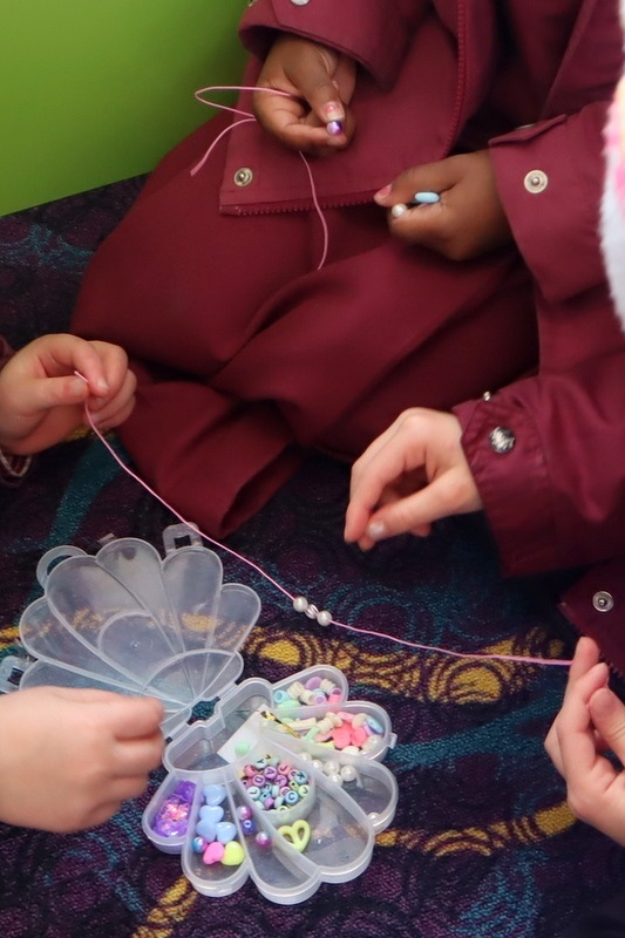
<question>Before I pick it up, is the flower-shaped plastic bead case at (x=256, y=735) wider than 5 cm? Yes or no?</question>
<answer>yes</answer>
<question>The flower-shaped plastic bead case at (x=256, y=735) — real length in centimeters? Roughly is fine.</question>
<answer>24 cm</answer>
